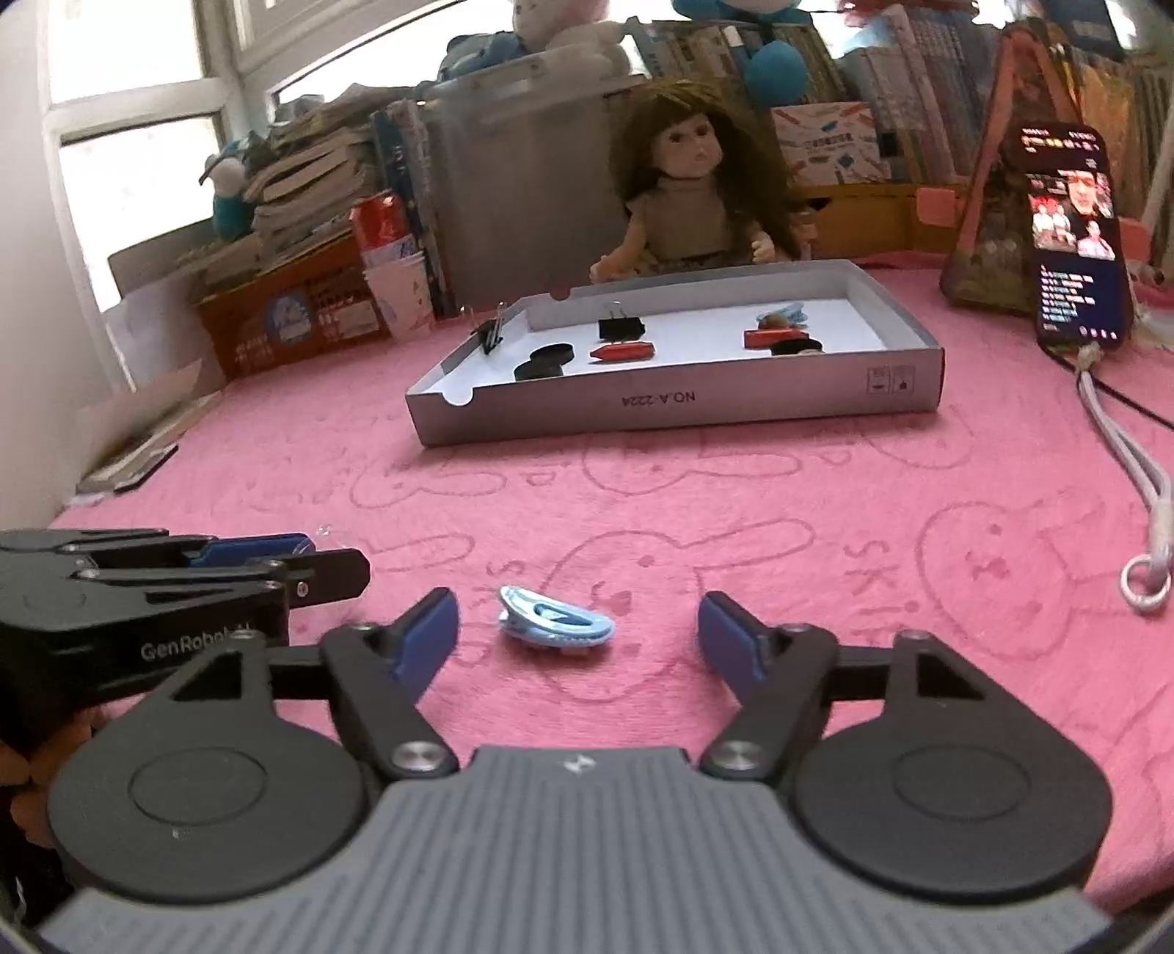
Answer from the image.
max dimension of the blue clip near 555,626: 0.036 m
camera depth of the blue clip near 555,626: 0.166 m
